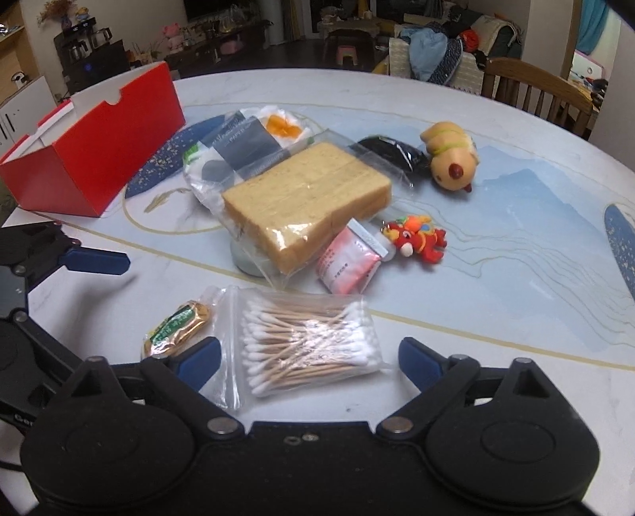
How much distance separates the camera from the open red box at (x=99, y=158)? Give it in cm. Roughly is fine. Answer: 24 cm
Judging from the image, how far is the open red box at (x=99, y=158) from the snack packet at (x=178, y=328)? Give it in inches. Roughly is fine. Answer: 9 in
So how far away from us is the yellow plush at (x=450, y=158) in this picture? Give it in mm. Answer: 216 mm
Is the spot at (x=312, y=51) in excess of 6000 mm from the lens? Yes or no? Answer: no
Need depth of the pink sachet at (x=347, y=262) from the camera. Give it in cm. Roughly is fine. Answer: 17 cm
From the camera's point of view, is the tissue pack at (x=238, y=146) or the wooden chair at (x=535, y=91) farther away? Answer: the wooden chair
